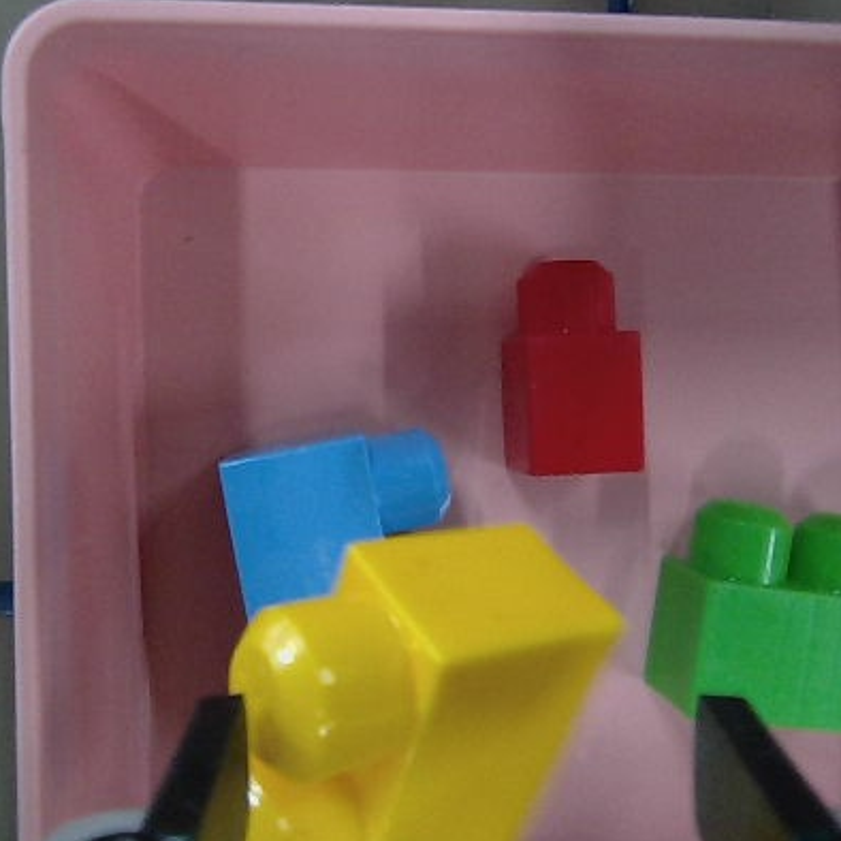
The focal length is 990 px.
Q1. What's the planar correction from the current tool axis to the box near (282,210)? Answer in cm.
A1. It's 4.8 cm left and 9.0 cm up.

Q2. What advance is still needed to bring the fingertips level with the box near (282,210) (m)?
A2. 0.132 m or so.

